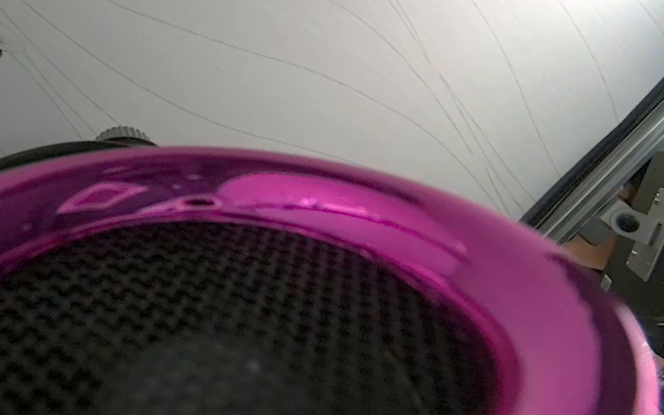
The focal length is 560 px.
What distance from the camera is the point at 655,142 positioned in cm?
85.1

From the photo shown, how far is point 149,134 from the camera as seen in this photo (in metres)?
0.711

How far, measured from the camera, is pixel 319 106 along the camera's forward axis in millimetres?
748

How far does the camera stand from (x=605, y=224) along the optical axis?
899 mm

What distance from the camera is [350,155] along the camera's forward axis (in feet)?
2.581

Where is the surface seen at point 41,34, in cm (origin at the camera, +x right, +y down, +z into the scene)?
(-36.2, -20.2, 62.5)

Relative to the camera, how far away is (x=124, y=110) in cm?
68.8

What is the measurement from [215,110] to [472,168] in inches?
14.18

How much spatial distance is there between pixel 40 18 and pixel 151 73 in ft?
0.501

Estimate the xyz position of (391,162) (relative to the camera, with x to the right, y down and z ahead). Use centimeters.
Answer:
(7.2, -6.2, 80.4)

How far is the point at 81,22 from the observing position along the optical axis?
2.069 feet

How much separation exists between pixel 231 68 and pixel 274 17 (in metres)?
0.080

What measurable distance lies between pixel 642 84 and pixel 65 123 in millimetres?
755

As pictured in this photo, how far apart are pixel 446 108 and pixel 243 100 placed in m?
0.268

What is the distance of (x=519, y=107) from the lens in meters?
0.810

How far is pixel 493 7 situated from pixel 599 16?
134 mm

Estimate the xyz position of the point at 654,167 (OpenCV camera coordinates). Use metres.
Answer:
(0.443, -0.064, 0.940)

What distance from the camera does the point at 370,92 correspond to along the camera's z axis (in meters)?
0.755
